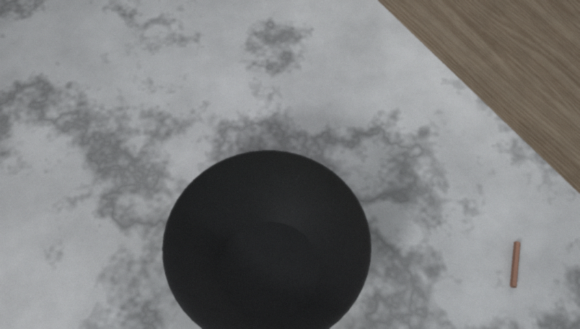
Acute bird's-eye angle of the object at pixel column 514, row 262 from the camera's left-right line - 75°
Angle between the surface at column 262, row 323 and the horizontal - 48°
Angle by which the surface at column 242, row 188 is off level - 61°
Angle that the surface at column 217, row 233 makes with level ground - 51°
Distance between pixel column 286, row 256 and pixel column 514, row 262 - 16.1 centimeters
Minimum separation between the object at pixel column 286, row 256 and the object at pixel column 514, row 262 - 11.5 centimeters
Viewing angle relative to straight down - 27°
